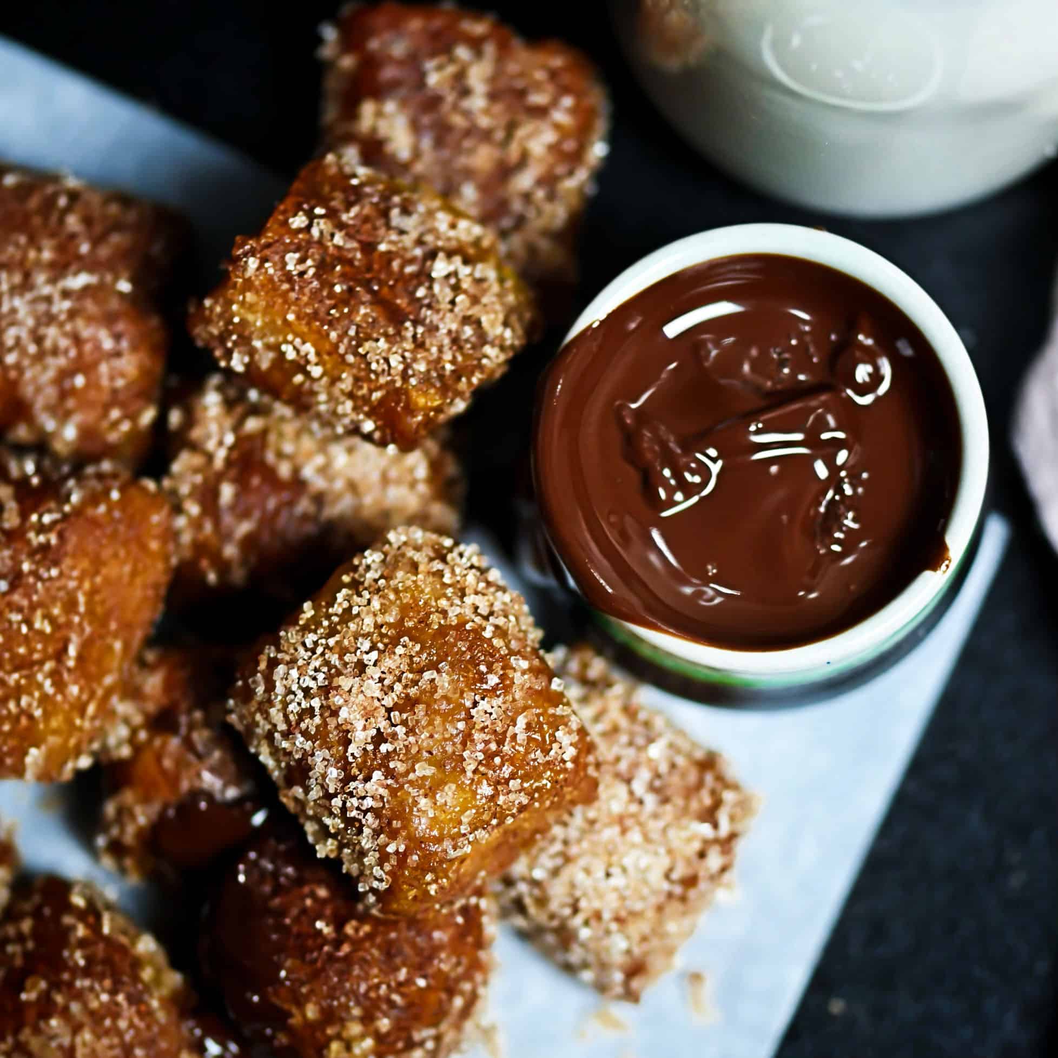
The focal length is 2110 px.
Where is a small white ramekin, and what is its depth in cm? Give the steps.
Pixel: (963, 504)
Edge pixels: (814, 231), (826, 681)
Apparent size = sqrt((826 - 814)^2 + (681 - 231)^2) = 450 px
True size ≈ 6.5 cm
Depth = focal length * true size / apparent size = 2110 * 6.5 / 450 = 30.5 cm
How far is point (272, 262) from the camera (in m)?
0.313
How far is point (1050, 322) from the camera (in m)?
0.379
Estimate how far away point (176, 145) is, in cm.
37.8
